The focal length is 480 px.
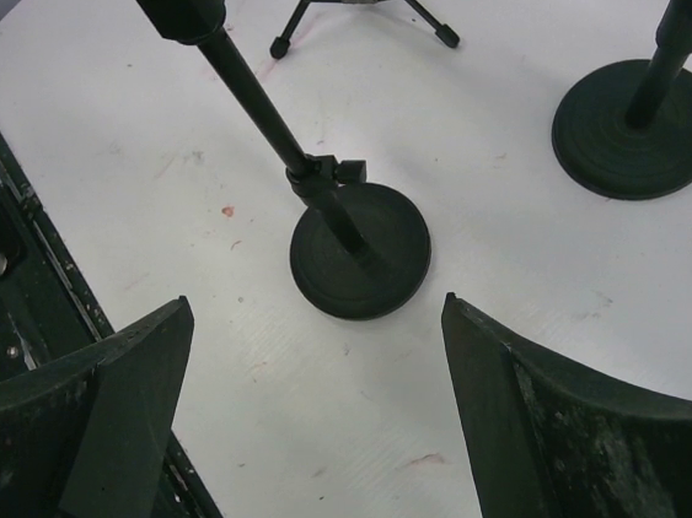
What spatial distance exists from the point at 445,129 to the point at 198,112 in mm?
255

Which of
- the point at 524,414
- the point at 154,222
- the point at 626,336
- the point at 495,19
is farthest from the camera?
the point at 154,222

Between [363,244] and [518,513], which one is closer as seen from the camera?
[518,513]

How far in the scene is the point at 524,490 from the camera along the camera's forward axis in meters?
0.089

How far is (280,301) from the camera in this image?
0.413 m

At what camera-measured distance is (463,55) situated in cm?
41.9

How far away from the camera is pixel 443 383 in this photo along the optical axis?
36.0 centimetres

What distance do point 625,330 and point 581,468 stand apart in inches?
12.22

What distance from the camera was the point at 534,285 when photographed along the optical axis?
358 mm

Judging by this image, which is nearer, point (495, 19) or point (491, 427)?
point (491, 427)

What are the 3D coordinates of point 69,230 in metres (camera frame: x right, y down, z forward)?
(-0.294, -0.031, 0.503)

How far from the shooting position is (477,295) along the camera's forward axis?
0.368m

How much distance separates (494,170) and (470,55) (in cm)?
11.1

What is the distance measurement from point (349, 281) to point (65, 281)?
313mm

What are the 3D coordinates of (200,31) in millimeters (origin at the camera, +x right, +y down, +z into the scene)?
(-54, -85, 176)

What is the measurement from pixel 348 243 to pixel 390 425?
140mm

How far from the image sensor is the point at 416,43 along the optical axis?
17.18 inches

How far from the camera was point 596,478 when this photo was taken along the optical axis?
0.065 metres

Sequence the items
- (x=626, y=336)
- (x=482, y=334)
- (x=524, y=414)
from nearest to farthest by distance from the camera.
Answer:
1. (x=524, y=414)
2. (x=482, y=334)
3. (x=626, y=336)

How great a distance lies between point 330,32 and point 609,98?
260mm

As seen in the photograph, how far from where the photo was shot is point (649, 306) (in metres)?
0.333

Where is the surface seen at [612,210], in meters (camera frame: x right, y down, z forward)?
(0.196, -0.036, 0.355)

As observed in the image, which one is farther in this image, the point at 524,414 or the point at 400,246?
the point at 400,246
